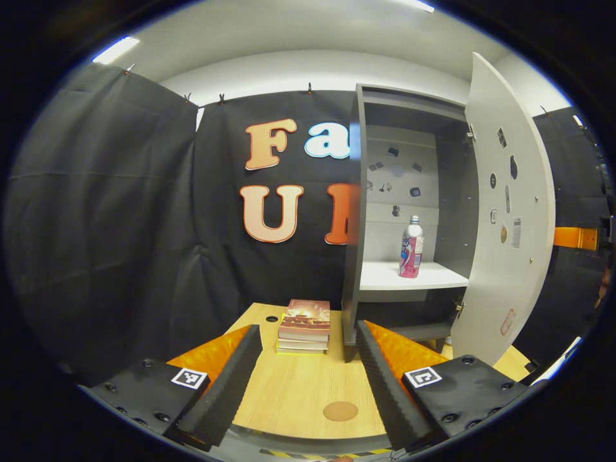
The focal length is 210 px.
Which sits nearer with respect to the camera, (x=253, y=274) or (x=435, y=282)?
(x=435, y=282)

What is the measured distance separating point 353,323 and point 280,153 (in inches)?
36.89

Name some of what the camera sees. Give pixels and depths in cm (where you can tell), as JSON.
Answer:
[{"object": "stickers", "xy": [393, 153], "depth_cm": 74.6}, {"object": "cabinet door", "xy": [507, 212]}, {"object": "shelved bottle", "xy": [410, 247], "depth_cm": 54.3}]

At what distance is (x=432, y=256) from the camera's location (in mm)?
755

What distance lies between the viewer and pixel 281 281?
1.051 meters

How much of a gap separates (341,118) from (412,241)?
0.856 m

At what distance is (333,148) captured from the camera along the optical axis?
97.9 centimetres

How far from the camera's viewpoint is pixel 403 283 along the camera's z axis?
1.658ft

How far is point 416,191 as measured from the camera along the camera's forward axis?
2.459 ft

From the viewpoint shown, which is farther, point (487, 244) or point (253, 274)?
point (253, 274)

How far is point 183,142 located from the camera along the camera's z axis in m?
0.915

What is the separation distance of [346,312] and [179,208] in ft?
3.129

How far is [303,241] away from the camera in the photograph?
40.04 inches

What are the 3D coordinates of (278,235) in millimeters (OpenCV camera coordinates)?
(-147, 27, 1034)

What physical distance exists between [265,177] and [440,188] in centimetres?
82.7

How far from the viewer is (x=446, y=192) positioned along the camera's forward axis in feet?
2.152

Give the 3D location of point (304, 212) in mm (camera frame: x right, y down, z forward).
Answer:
(-18, -101, 1007)

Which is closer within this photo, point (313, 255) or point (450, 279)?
point (450, 279)
